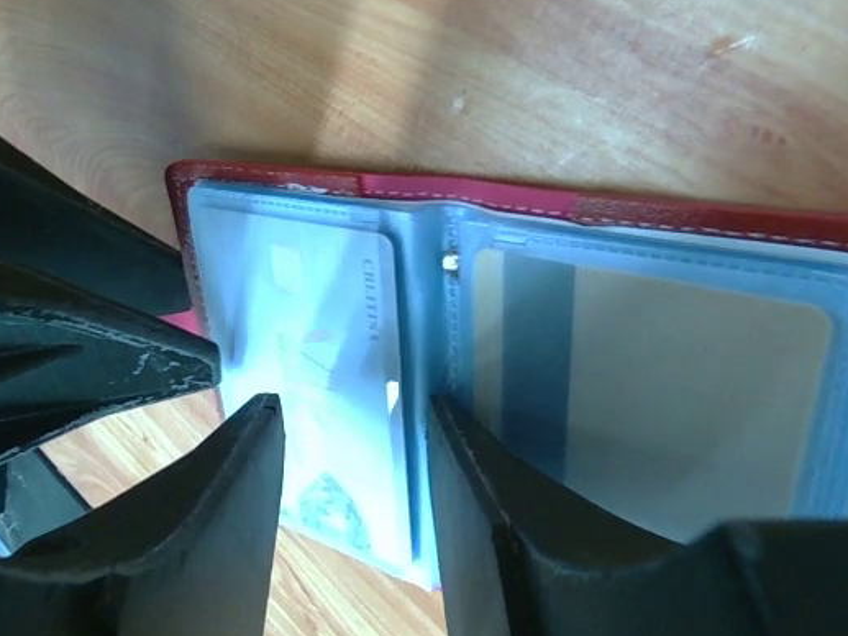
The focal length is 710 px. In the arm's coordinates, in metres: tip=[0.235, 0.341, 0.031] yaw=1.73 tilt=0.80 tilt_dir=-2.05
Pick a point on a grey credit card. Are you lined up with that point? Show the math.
Grey credit card: at (300, 300)
Going straight down, the gripper lands at: (349, 398)
Offset right in the picture ≈ -0.013 m
Offset up in the picture ≈ 0.019 m
Picture right, in the arm's axes = (cos(yaw), sin(yaw)) = (cos(1.73), sin(1.73)) = (-0.159, 0.987)
Picture up, in the arm's axes = (-sin(yaw), cos(yaw)) = (-0.987, -0.159)
Move = offset right × picture right + offset up × picture up = -0.013 × (-0.159, 0.987) + 0.019 × (-0.987, -0.159) = (-0.017, -0.016) m
New position = tip + move = (0.235, 0.341) + (-0.017, -0.016) = (0.218, 0.325) m
Distance to move = √((-0.017)² + (-0.016)²) = 0.023 m
Lined up (within 0.02 m)? 0.023 ≥ 0.02, so no
